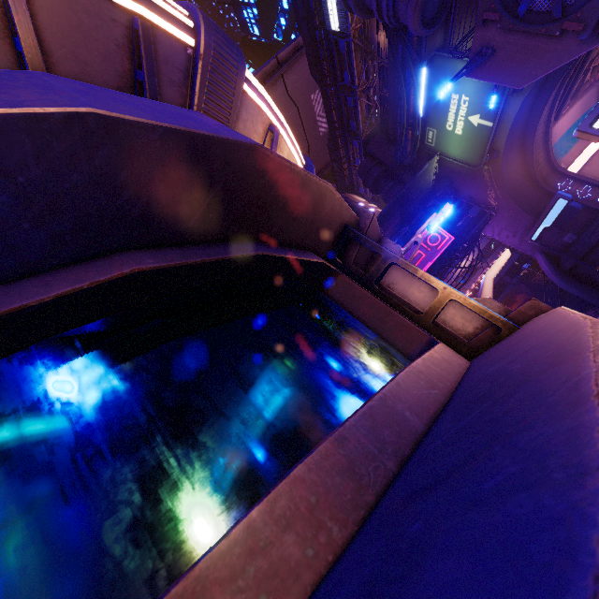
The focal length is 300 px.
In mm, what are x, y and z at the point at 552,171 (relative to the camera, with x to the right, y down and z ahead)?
(21199, -10697, 25078)

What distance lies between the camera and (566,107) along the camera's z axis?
896 inches

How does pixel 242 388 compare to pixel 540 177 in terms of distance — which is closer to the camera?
pixel 242 388

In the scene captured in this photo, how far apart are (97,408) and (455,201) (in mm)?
32915

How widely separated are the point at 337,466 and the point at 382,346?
4.09ft

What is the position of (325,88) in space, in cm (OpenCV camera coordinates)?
(435, -3567, 5062)

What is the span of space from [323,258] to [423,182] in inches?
1021

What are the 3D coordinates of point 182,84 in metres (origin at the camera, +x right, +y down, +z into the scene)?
(-1.03, -1.91, 2.66)

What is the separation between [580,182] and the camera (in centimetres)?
2423

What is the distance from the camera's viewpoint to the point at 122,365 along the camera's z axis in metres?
1.16

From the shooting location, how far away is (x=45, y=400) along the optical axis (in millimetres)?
1026

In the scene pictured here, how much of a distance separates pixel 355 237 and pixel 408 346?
109 centimetres

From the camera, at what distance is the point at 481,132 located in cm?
2131

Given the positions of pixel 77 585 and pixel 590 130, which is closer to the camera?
pixel 77 585

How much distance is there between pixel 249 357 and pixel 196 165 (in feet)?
3.23

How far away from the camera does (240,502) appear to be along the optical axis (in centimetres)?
90

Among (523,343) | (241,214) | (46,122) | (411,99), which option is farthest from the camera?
(411,99)

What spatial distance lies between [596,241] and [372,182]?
19.3 metres

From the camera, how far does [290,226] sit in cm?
216

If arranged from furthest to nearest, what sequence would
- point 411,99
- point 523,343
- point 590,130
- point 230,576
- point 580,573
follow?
1. point 411,99
2. point 590,130
3. point 523,343
4. point 230,576
5. point 580,573

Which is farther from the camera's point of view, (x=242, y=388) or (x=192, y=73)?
(x=192, y=73)

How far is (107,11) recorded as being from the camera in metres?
2.15

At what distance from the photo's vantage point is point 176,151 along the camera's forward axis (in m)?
1.40
